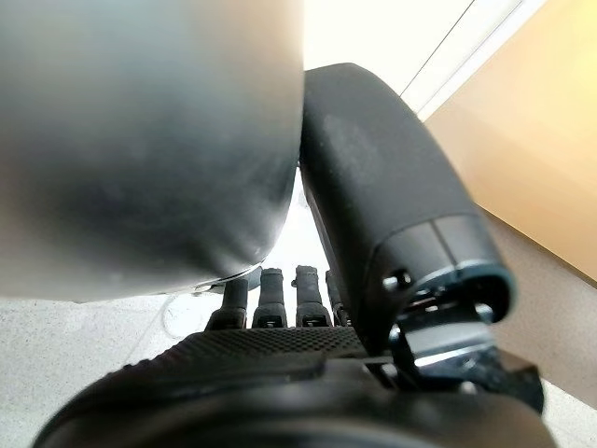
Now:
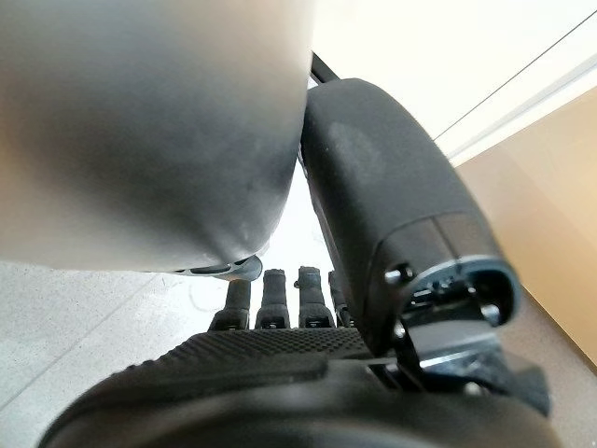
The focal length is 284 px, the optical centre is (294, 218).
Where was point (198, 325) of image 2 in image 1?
hidden
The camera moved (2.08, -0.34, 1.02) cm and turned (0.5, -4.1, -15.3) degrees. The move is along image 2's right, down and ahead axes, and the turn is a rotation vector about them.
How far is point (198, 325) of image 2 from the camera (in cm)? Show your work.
Match in image 1: hidden, so can't triangulate
Depth by eye ≈ 64.7 cm
